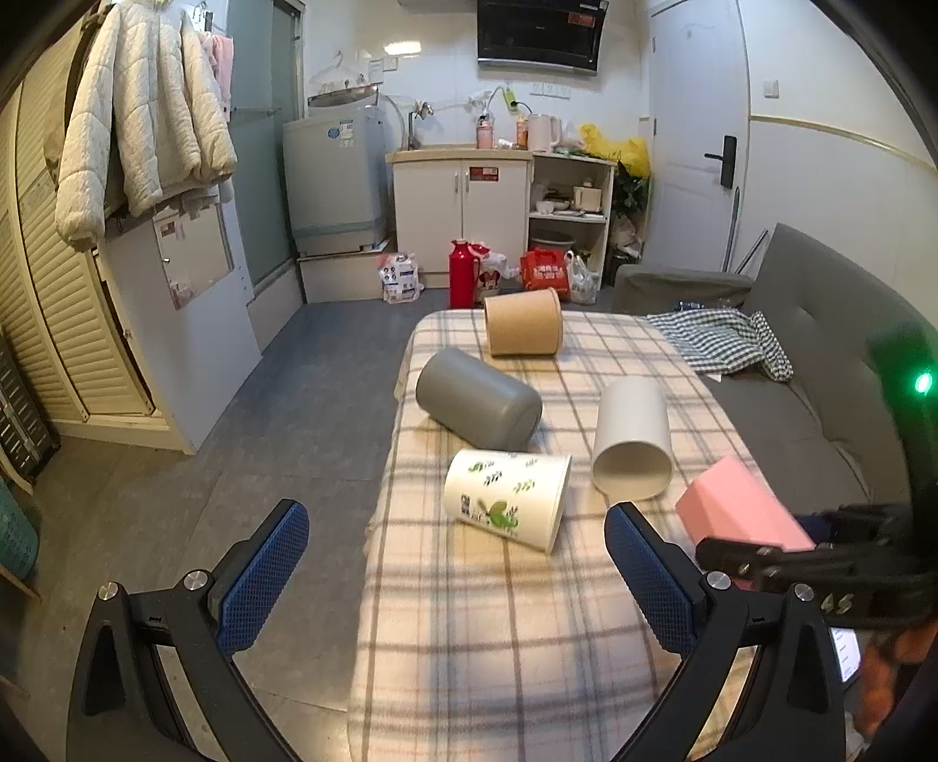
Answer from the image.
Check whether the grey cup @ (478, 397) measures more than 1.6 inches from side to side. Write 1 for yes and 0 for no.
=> 1
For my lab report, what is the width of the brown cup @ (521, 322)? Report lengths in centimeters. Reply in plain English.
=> The physical width of the brown cup @ (521, 322) comes out to 9.2 centimeters.
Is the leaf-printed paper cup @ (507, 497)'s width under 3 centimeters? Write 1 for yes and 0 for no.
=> 0
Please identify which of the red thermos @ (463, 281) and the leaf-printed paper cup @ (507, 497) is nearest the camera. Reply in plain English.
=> Of the red thermos @ (463, 281) and the leaf-printed paper cup @ (507, 497), the lower depth value goes to the leaf-printed paper cup.
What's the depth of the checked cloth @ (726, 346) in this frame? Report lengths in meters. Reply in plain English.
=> The distance between the lens and the checked cloth @ (726, 346) is 0.791 meters.
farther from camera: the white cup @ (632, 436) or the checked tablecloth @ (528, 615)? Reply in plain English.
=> Seen from the camera, of the white cup @ (632, 436) and the checked tablecloth @ (528, 615) the further one is the white cup.
